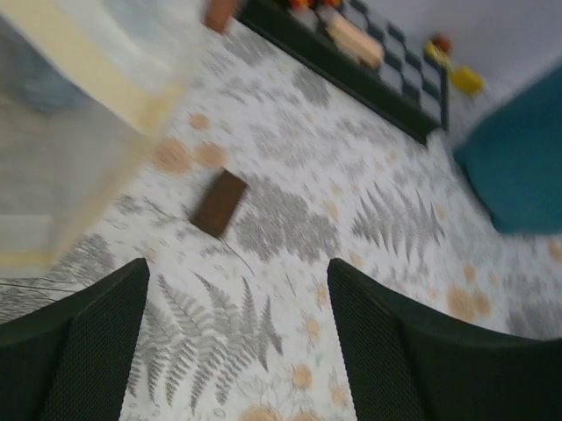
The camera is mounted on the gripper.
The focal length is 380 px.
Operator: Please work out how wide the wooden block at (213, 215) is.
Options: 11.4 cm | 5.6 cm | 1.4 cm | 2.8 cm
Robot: 2.8 cm
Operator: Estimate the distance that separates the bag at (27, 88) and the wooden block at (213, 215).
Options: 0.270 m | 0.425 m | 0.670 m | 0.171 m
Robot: 0.171 m
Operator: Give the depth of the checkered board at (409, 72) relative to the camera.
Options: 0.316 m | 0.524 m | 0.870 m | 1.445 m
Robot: 0.524 m
